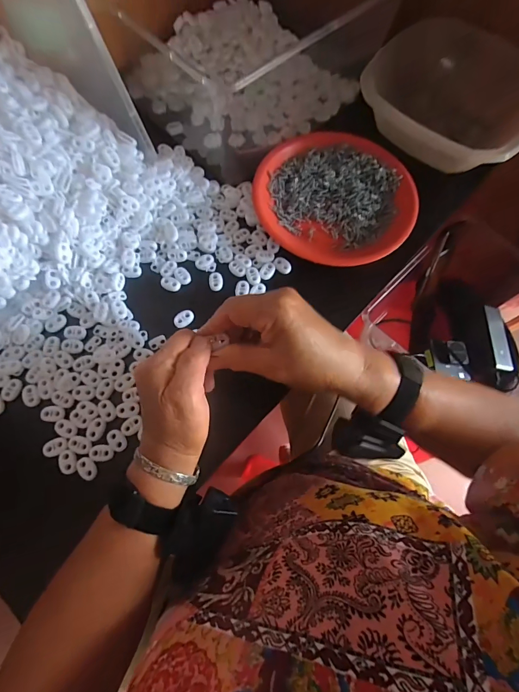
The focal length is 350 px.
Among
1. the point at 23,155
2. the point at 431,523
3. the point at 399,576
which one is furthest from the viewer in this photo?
the point at 23,155

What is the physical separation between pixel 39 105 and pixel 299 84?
0.345 metres

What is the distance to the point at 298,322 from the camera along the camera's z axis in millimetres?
266

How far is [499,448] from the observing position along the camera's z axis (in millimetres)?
285

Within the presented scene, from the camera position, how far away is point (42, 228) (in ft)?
1.203

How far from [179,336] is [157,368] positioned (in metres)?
0.033

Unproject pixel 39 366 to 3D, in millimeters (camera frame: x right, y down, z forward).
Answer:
(-225, 21, 361)

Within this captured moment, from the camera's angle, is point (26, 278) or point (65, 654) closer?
point (65, 654)

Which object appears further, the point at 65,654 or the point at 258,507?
the point at 258,507

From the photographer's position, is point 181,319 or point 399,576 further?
point 181,319

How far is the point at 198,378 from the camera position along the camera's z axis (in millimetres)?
270

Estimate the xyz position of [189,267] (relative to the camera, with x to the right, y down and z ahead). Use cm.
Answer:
(-8.2, -9.1, 41.0)

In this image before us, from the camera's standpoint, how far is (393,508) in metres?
0.248

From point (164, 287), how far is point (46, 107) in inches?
8.63

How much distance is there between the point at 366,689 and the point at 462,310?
664mm

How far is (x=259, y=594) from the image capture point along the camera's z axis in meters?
0.226

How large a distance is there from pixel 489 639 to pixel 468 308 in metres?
0.624

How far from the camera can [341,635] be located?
19.1 cm

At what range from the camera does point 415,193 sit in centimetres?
42.3

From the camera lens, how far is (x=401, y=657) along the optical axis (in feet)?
0.568

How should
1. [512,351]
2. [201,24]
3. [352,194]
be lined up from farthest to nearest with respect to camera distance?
[512,351], [201,24], [352,194]

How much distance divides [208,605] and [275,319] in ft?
0.651

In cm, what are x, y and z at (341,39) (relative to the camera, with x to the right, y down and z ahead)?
(10.5, -39.1, 44.9)
